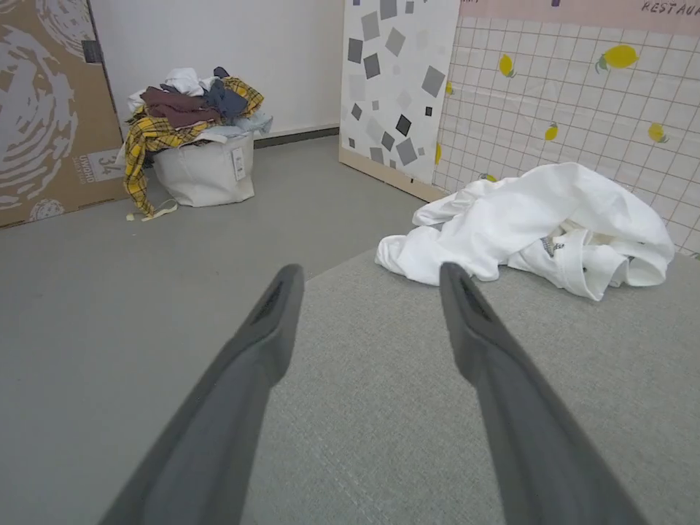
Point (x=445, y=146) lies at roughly 122.3 cm from the camera.
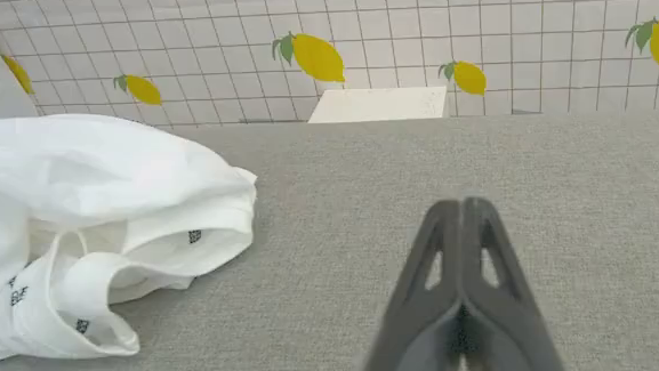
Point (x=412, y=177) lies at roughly 37.1 cm from the camera.
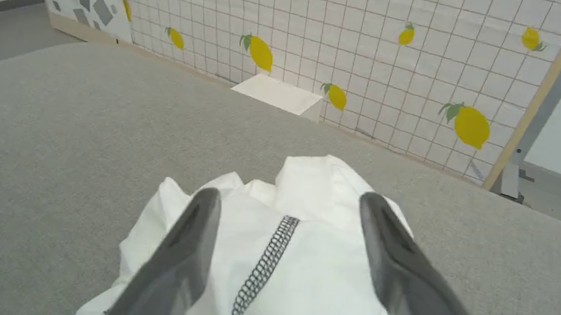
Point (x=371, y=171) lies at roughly 38.3 cm from the camera.
